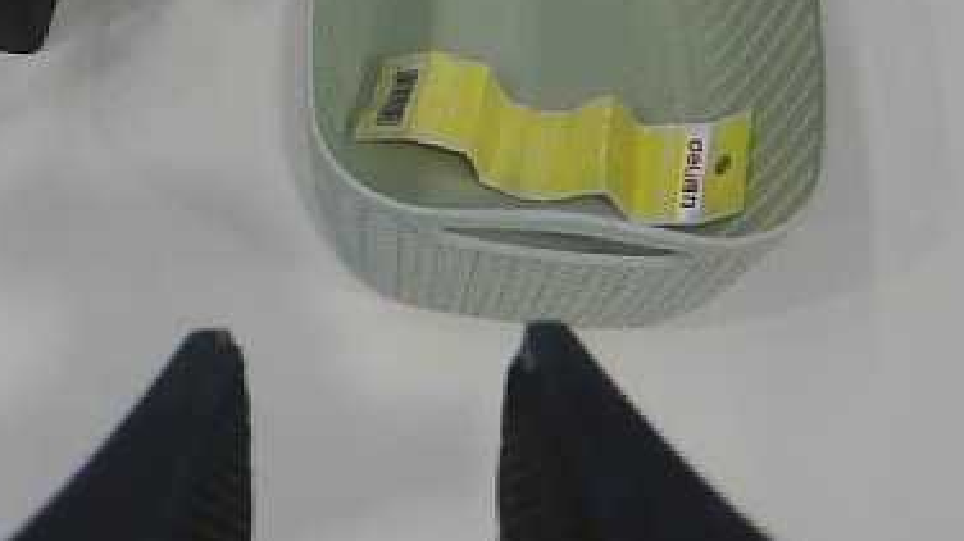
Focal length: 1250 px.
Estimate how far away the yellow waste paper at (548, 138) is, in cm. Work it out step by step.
Real size ≈ 12.9 cm
Endpoints: (372, 103), (744, 178)
Size in the image = √((744 - 372)² + (178 - 103)²) = 379 px
Depth = focal length · real size / size in the image = 1250 · 12.9 / 379 = 42.5 cm
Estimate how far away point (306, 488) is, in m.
0.383
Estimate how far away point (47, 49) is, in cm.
47.0
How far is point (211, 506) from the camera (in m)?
0.094
